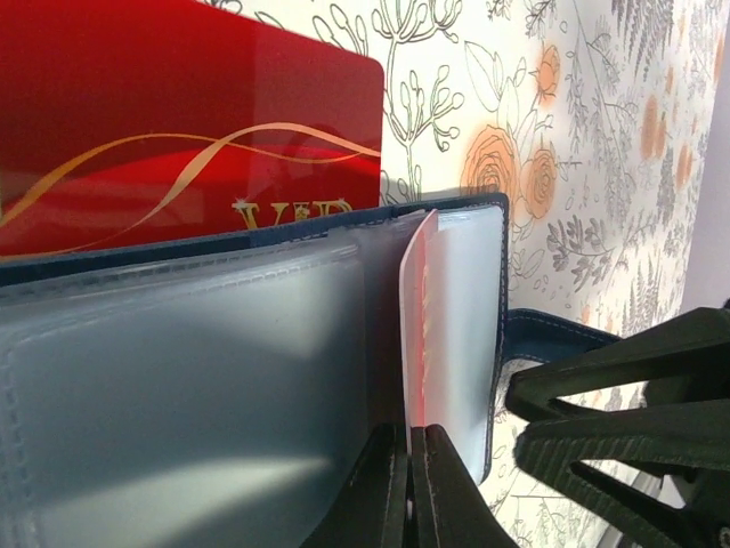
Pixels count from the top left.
[request] How far does pixel <114, 136> sit from pixel <715, 405>?
A. 15.6 cm
B. 7.2 cm
[reply] A.
[request] Please tell me the depth of pixel <634, 248> as seen from the camera.
A. 57.8 cm
B. 31.7 cm
C. 105.4 cm
[reply] B.
[request] Depth to pixel <168, 88>, please.
A. 4.5 cm
B. 7.3 cm
[reply] B.
[request] Tell me the distance from the viewpoint to pixel <63, 444>.
A. 6.9 cm
B. 12.9 cm
[reply] A.
[request] If I'm looking through this camera, how far away is pixel <350, 80>?
A. 5.4 cm
B. 10.0 cm
[reply] B.
[request] distance camera pixel <114, 136>
A. 6.9 cm
B. 13.7 cm
[reply] A.
[request] Quick one: depth of pixel <715, 405>?
A. 42.2 cm
B. 23.4 cm
C. 13.0 cm
D. 76.1 cm
[reply] C.
[request] From this vantage point, how far off is pixel <468, 285>?
A. 8.7 cm
B. 5.3 cm
C. 14.2 cm
[reply] C.
